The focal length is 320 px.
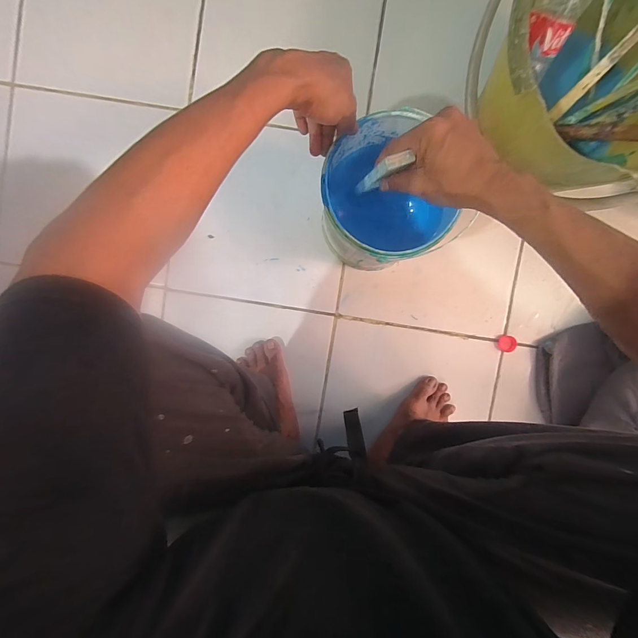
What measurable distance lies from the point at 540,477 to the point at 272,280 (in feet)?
1.526

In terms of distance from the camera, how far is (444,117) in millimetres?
300

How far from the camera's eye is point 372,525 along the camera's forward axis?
27.0 cm

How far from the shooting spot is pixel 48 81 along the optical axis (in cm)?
56.5

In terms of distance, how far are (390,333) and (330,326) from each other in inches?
4.36

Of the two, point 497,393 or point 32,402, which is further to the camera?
point 497,393

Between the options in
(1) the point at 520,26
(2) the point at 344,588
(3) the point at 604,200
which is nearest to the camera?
(2) the point at 344,588

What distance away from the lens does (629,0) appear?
1.417ft

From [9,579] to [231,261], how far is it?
1.665 feet

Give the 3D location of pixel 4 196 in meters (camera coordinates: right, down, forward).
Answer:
(-0.574, -0.224, 0.587)

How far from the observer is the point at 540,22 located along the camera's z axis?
399 mm

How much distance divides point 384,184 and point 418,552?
1.175 feet

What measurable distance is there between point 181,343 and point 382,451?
391 mm

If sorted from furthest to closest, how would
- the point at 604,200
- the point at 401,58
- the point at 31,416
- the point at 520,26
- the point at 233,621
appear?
1. the point at 401,58
2. the point at 604,200
3. the point at 520,26
4. the point at 233,621
5. the point at 31,416

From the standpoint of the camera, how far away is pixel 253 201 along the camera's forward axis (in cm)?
56.1

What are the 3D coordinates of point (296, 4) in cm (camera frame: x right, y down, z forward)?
(-4.0, -55.3, 56.5)

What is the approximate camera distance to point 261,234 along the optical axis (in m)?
0.577

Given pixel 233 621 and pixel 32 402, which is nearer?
pixel 32 402

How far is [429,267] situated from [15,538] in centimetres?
59.0

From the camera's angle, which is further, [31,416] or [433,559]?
[433,559]

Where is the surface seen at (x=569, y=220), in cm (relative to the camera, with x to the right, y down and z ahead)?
(21.1, -8.3, 27.0)

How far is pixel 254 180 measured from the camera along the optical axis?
1.805 feet

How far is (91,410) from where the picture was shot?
170 mm
